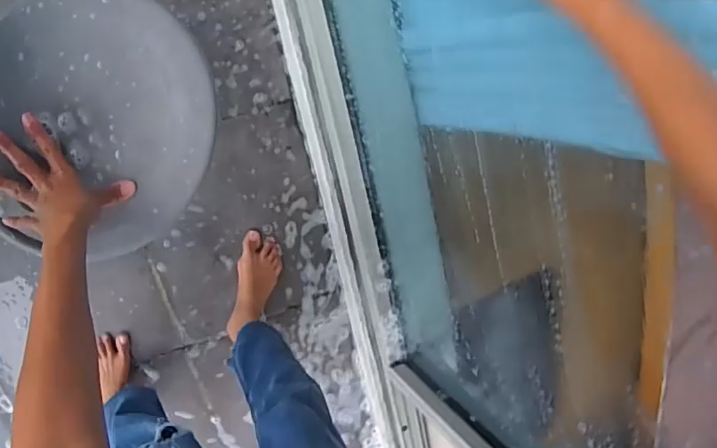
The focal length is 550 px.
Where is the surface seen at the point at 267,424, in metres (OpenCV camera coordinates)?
(-0.120, 0.267, 0.689)

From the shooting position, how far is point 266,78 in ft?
3.166

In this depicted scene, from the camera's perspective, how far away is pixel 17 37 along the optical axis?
16.75 inches

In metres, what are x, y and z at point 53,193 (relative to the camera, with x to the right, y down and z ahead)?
(-0.278, -0.031, 0.442)

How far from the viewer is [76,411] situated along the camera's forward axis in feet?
0.937

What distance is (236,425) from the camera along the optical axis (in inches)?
43.51

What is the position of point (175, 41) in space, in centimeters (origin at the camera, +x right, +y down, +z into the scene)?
(-17.5, -17.8, 48.7)

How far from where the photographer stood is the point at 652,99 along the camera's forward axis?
0.292m

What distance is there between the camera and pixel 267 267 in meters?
1.024

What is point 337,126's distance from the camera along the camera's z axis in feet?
3.038

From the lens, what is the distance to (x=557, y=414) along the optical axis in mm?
616

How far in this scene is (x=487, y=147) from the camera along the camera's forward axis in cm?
60.0
